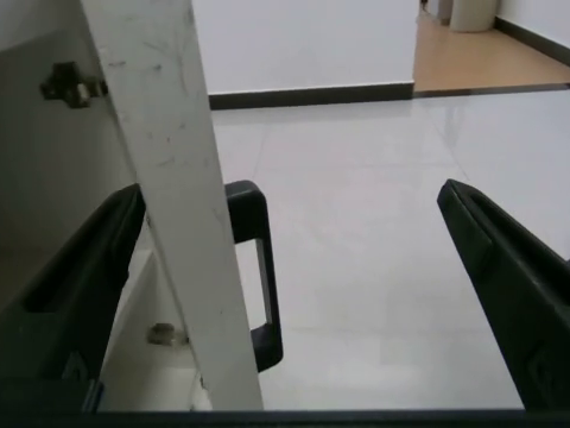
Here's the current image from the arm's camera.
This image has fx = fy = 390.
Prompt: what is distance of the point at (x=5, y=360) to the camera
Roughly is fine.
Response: about 64 mm

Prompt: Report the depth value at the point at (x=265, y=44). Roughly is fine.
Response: about 1715 mm

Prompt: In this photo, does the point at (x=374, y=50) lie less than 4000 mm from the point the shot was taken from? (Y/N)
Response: Y

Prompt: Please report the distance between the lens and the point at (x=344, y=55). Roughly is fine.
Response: about 1781 mm

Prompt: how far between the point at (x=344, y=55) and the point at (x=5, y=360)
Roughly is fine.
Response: about 1901 mm

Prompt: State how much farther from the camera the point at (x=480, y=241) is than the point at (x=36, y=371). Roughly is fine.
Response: about 41 mm

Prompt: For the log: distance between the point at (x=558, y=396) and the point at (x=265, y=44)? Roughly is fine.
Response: about 1823 mm

